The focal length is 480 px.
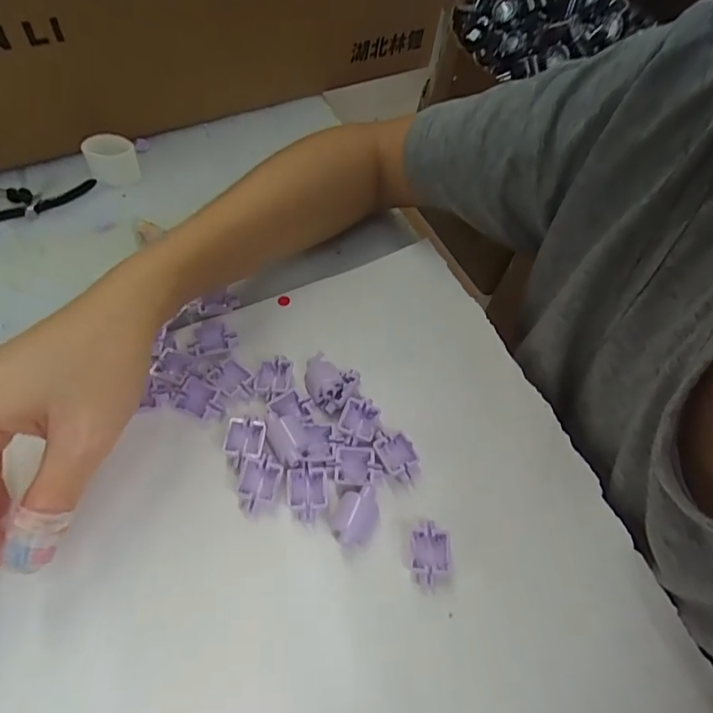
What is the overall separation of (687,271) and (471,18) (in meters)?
0.99

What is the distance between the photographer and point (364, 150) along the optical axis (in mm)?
296

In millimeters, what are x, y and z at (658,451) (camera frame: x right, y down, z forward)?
(121, 38, 192)

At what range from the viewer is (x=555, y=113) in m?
0.23

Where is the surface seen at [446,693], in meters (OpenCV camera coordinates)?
(0.042, 0.159, 0.225)

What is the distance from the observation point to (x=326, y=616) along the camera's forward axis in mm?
246

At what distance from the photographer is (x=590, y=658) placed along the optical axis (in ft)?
0.73

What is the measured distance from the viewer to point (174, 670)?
0.731 feet

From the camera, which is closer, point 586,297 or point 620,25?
point 586,297

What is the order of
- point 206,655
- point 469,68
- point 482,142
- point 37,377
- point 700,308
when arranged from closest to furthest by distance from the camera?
1. point 37,377
2. point 700,308
3. point 206,655
4. point 482,142
5. point 469,68

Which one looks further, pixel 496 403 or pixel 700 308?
pixel 496 403

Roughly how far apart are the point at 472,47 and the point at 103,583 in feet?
3.37

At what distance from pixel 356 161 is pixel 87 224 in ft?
0.62

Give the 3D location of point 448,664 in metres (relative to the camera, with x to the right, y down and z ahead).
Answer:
(0.045, 0.149, 0.231)

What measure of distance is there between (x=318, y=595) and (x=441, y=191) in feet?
0.78

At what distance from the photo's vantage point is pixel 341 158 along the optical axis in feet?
0.93

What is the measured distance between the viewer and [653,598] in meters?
0.23

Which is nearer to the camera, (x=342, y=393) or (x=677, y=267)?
(x=677, y=267)

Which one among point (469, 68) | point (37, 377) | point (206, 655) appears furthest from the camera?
point (469, 68)

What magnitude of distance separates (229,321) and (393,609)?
0.610 feet

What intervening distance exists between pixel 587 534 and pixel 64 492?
23.8 centimetres

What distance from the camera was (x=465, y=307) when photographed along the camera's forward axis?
0.997ft

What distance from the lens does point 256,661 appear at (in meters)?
0.23
